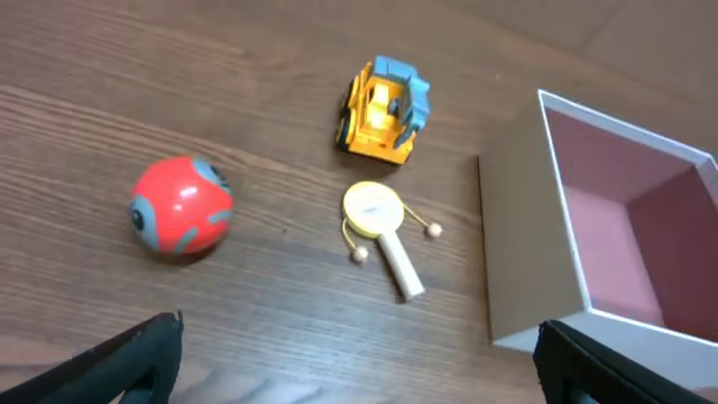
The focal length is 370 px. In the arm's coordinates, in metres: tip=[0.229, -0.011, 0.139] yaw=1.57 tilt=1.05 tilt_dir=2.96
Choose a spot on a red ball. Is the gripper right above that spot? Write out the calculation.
Red ball: at (181, 208)
Spot straight below the gripper: (281, 388)
Offset right in the image ≈ -0.073 m
Offset up in the image ≈ 0.082 m
Image right, in the arm's axes = (cos(yaw), sin(yaw)) = (cos(1.57), sin(1.57)) = (0.001, 1.000)
Image up, in the arm's axes = (-sin(yaw), cos(yaw)) = (-1.000, 0.001)
Move = offset right · image right + offset up · image up = -0.073 · (0.001, 1.000) + 0.082 · (-1.000, 0.001) = (-0.082, -0.073) m
Goal = tip + move = (0.229, -0.011) + (-0.082, -0.073) = (0.147, -0.084) m
Length of the move = √((-0.082)² + (-0.073)²) = 0.110 m
Lined up (within 0.02 m)? 0.110 ≥ 0.02, so no
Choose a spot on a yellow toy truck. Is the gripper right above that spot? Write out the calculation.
Yellow toy truck: at (385, 110)
Spot straight below the gripper: (281, 388)
Offset right in the image ≈ 0.049 m
Offset up in the image ≈ 0.194 m
Image right, in the arm's axes = (cos(yaw), sin(yaw)) = (cos(1.57), sin(1.57)) = (0.001, 1.000)
Image up, in the arm's axes = (-sin(yaw), cos(yaw)) = (-1.000, 0.001)
Move = offset right · image right + offset up · image up = 0.049 · (0.001, 1.000) + 0.194 · (-1.000, 0.001) = (-0.194, 0.049) m
Goal = tip + move = (0.229, -0.011) + (-0.194, 0.049) = (0.035, 0.038) m
Length of the move = √((-0.194)² + 0.049²) = 0.200 m
Lined up (within 0.02 m)? 0.200 ≥ 0.02, so no
